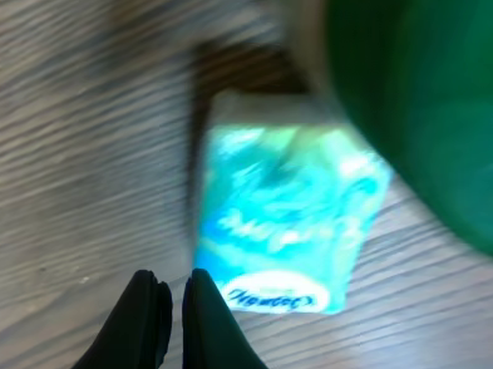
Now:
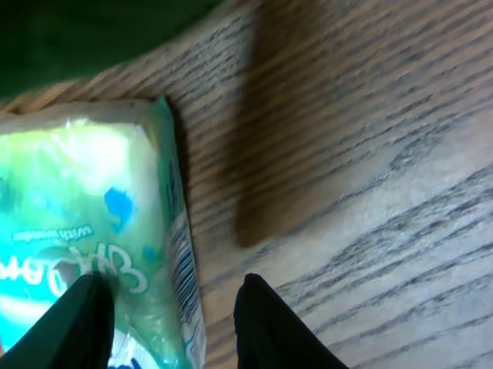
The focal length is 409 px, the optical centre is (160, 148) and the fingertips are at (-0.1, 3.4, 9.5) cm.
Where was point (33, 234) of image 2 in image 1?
[283, 204]
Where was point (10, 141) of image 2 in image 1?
[291, 131]
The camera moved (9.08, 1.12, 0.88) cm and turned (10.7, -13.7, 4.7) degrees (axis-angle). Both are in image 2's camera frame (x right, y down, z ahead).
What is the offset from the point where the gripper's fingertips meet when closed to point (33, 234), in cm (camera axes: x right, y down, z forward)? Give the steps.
In image 1: (283, 204)
Lens distortion: small
With the camera's turn undone = (283, 204) rotated by (-10.7, 13.7, -4.7) degrees = (418, 280)
Disparity in x = 418 − 33 = 385 px
Pixels from centre = 418 − 160 = 258 px
Depth = (focal length × move right − pixels from centre × move ahead) ÷ disparity = (409 × 9.08 − 258 × 0.88) ÷ 385 = (3713.72 − 227.04) ÷ 385 = 3486.68 ÷ 385 = 9.1 cm
Right of the camera = (x − centre x) × depth ÷ focal length = (33 − 160) × 9.1 ÷ 409 = -2.8 cm
Down from the camera = (y − centre y) × depth ÷ focal length = (234 − 148) × 9.1 ÷ 409 = 1.9 cm
Offset = (right, down, depth) − fingertips = (-2.8, 1.9, 9.1) − (-0.1, 3.4, 9.5) = (-2.7, -1.5, -0.4) cm
Between the fingers? maybe
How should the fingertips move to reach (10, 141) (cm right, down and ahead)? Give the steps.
In image 1: (291, 131)
Lens distortion: small
With the camera's turn undone = (291, 131) rotated by (-10.7, 13.7, -4.7) degrees = (413, 194)
Disparity in x = 413 − 10 = 403 px
Pixels from centre = 413 − 160 = 253 px
Depth = (focal length × move right − pixels from centre × move ahead) ÷ disparity = (409 × 9.08 − 253 × 0.88) ÷ 403 = (3713.72 − 222.64) ÷ 403 = 3491.08 ÷ 403 = 8.7 cm
Right of the camera = (x − centre x) × depth ÷ focal length = (10 − 160) × 8.7 ÷ 409 = -3.2 cm
Down from the camera = (y − centre y) × depth ÷ focal length = (141 − 148) × 8.7 ÷ 409 = -0.1 cm
Offset = (right, down, depth) − fingertips = (-3.2, -0.1, 8.7) − (-0.1, 3.4, 9.5) = (-3.1, -3.5, -0.8) cm
Between the fingers? no
